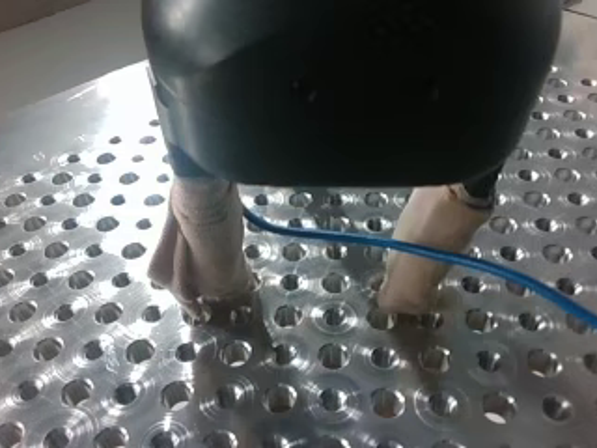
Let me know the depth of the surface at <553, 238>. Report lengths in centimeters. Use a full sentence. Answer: Seen from the camera, the surface at <553, 238> lies at a depth of 19.2 cm.
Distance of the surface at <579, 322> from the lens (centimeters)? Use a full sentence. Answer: The surface at <579, 322> appears at a camera distance of 16.5 cm.
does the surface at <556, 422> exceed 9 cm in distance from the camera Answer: Yep.
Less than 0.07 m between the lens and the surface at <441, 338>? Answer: Nope.
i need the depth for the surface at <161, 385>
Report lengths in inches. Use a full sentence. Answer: The estimated depth of the surface at <161, 385> from the camera is 6.2 in.
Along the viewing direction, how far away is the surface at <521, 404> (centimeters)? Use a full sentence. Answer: The z-distance from the camera to the surface at <521, 404> is 14.6 cm.
